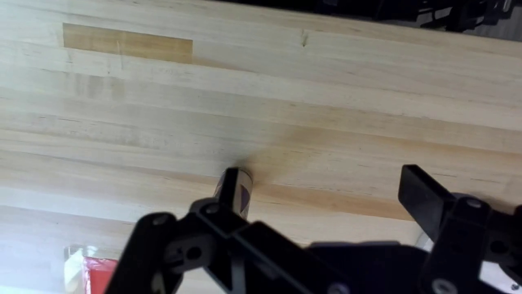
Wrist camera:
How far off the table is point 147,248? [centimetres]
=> 36.8 cm
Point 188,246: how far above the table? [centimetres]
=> 35.7 cm
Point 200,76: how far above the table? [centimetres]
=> 0.0 cm
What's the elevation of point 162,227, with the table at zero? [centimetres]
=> 35.7 cm
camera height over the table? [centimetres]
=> 44.7 cm
